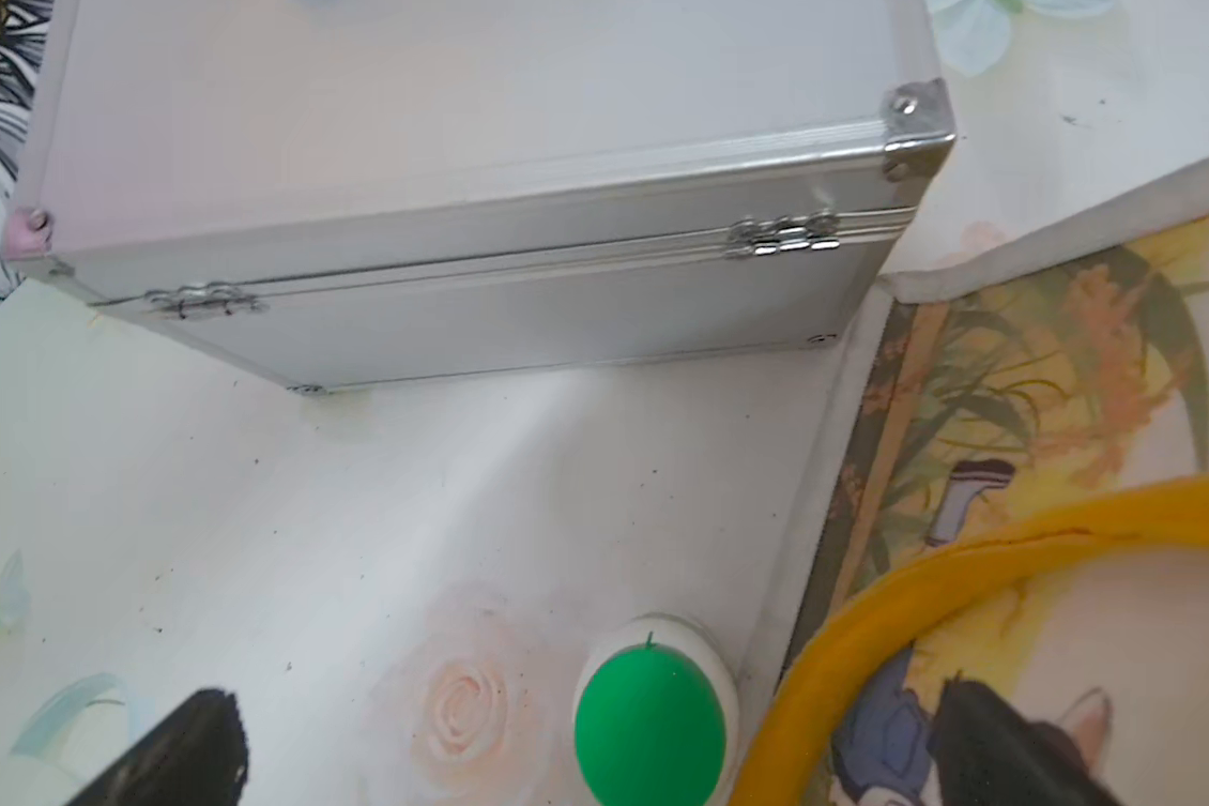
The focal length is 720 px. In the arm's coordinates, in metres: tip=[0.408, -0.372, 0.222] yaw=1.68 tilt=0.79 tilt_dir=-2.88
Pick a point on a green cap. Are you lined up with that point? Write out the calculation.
Green cap: pixel (651, 754)
Where the gripper would land, going straight down: (656, 649)
Gap right in the image ≈ -0.002 m
Gap up in the image ≈ -0.024 m
Image right, in the arm's axes = (cos(yaw), sin(yaw)) = (cos(1.68), sin(1.68)) = (-0.109, 0.994)
Image up, in the arm's axes = (-sin(yaw), cos(yaw)) = (-0.994, -0.109)
Move = gap right × image right + gap up × image up = -0.002 × (-0.109, 0.994) + (-0.024) × (-0.994, -0.109) = (0.024, 0.001) m
Target = tip + move = (0.408, -0.372) + (0.024, 0.001) = (0.432, -0.371) m
Distance to move = √(0.024² + 0.001²) = 0.024 m
Lined up (within 0.02 m)? 0.024 ≥ 0.02, so no
